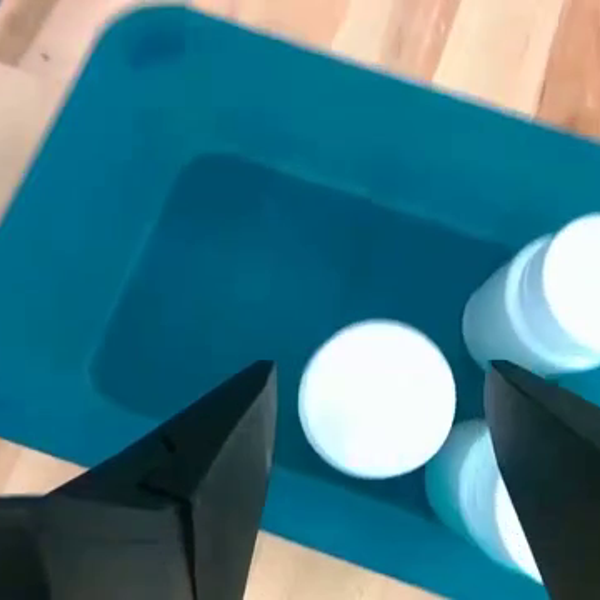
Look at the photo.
Q: Hey, how wide's the white bottle cap (inches)? Tell me briefly.
A: The real-world width of the white bottle cap is close to 1.5 inches.
Q: Estimate depth: the white bottle cap. [inches] Tell me briefly.
A: Seen from the camera, the white bottle cap lies at a depth of 5.0 inches.
